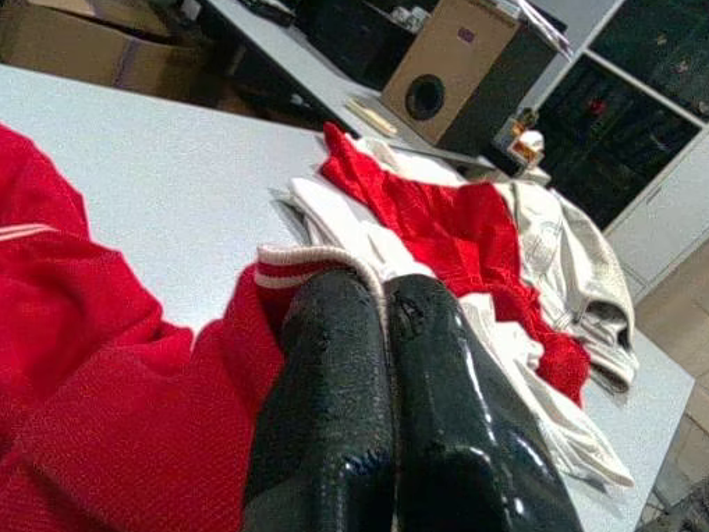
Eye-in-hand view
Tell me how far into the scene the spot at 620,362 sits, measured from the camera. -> 810 mm
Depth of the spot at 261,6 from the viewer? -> 1406 mm
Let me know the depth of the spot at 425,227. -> 812 mm
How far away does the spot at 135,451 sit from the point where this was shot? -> 107 mm
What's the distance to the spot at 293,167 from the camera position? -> 782 mm
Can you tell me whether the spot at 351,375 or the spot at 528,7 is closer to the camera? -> the spot at 351,375
